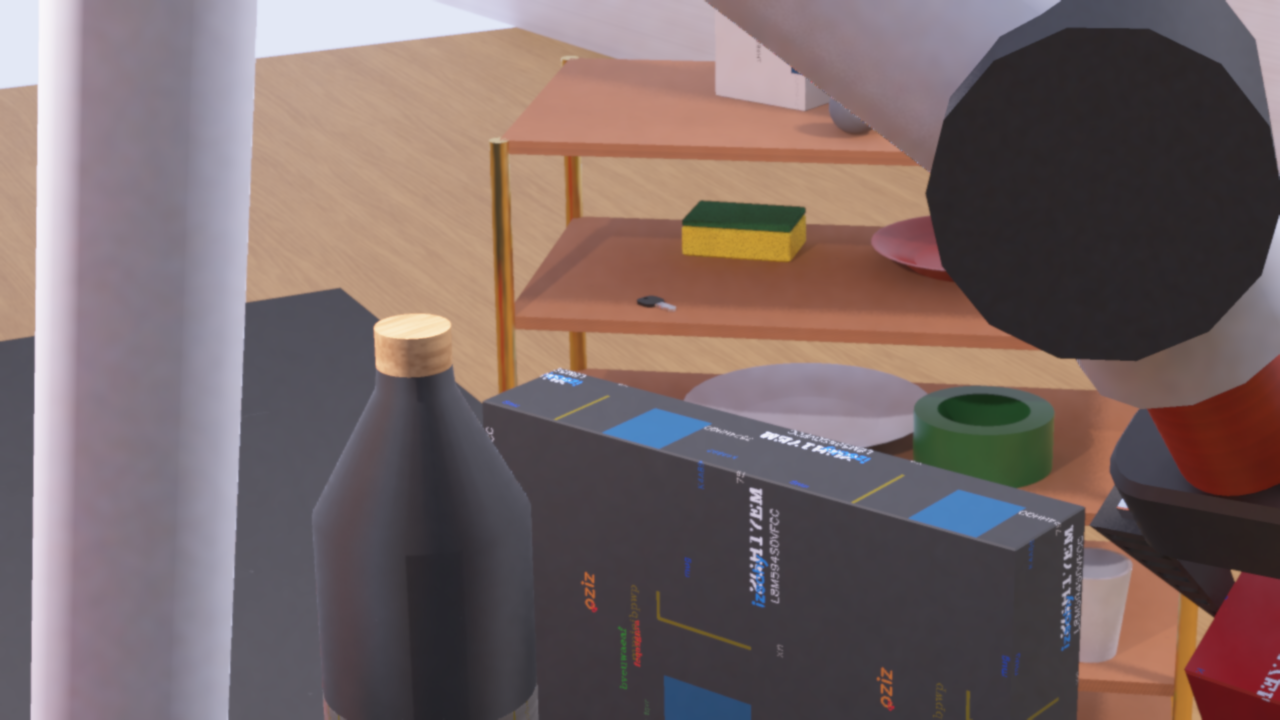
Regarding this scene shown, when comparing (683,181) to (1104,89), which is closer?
(1104,89)

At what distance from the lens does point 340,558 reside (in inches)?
40.98

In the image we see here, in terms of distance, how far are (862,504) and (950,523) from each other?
4.3 centimetres

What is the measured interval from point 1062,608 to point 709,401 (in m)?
1.138

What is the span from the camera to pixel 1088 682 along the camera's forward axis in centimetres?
213.4

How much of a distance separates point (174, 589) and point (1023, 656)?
0.403 m

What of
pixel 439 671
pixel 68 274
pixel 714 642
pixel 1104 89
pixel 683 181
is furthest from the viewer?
pixel 683 181

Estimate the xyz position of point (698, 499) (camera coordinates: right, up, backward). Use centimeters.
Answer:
(2.7, -6.5, -123.0)

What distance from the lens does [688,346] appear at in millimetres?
3809

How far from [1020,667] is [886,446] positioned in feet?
3.549

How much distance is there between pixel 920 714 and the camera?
118.0 centimetres

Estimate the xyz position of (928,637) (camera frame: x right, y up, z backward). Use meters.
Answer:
(0.127, -0.122, -1.165)

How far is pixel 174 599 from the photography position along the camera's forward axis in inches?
36.09

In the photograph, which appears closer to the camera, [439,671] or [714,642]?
[439,671]

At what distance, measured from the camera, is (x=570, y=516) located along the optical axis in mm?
1286

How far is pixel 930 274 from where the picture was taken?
2.176 metres

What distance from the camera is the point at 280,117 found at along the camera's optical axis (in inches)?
200.71

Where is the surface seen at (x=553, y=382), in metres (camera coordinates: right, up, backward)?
(-0.043, -0.011, -1.325)

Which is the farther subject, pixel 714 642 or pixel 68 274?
pixel 714 642

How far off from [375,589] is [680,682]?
0.272 metres

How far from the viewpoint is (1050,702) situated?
46.29 inches

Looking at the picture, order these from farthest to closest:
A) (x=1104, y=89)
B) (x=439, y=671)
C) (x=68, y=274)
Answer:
1. (x=439, y=671)
2. (x=68, y=274)
3. (x=1104, y=89)

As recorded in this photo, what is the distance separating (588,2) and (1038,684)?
4490mm
